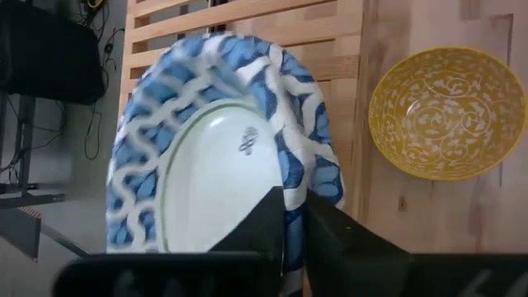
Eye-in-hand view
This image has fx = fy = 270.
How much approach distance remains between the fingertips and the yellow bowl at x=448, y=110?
Approx. 17.9 centimetres.
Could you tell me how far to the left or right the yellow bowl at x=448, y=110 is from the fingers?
18.0 centimetres right.
